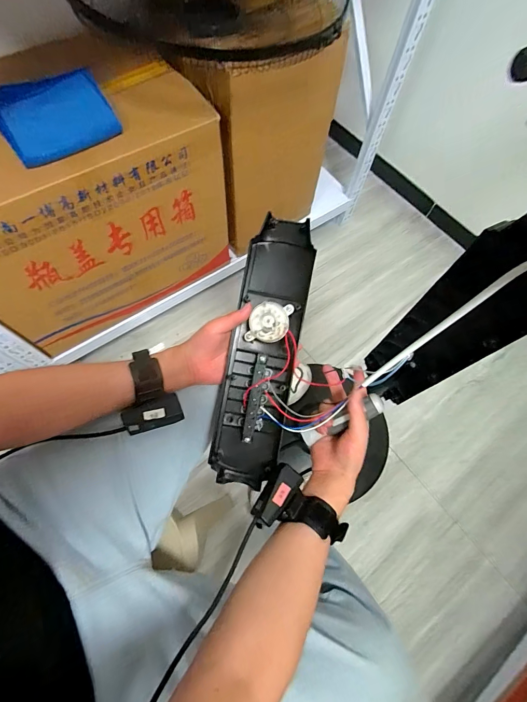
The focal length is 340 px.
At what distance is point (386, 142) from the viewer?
135.2cm

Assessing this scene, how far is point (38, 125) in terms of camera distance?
60.1cm

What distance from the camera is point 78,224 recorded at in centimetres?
65.3

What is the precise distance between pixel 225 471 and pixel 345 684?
278mm

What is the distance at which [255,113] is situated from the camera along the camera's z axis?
0.697m

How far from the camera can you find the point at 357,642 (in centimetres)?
41.3

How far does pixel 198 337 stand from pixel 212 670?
325mm

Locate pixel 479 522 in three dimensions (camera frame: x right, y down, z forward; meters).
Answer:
(0.645, 0.513, 1.000)

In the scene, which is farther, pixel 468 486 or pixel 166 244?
pixel 468 486

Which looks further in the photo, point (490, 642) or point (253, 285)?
point (490, 642)

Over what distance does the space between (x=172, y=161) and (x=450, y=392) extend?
1055 millimetres

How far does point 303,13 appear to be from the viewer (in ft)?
2.177

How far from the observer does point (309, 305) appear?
1226 mm

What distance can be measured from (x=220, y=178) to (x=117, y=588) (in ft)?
2.602

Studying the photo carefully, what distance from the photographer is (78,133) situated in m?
0.594

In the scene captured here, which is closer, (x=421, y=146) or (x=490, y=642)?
(x=490, y=642)

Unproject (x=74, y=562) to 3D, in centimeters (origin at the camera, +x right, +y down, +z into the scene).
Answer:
(-21.2, 23.7, 37.6)

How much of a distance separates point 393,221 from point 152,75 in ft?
3.424

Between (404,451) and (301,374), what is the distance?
41.5cm

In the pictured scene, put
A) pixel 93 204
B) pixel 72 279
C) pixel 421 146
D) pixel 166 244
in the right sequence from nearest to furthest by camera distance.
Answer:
pixel 93 204 < pixel 72 279 < pixel 166 244 < pixel 421 146

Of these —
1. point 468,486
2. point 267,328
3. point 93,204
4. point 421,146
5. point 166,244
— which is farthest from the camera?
point 421,146

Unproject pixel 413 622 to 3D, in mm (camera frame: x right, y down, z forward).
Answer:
(394, 714, 879)

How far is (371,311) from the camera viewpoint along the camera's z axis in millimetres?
1210
